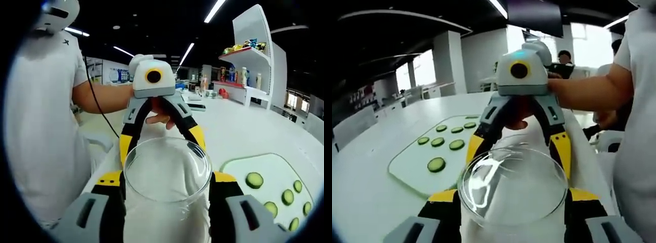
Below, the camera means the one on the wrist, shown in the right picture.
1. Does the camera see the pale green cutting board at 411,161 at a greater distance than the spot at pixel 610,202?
Yes
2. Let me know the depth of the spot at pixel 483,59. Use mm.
Approx. 4569 mm
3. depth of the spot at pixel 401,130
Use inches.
Approx. 16.4 in
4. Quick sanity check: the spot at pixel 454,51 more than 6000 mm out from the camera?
No
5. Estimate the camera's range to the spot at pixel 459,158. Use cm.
Approx. 21.1 cm
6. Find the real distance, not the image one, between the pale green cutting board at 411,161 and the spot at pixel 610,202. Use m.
Approx. 0.324 m
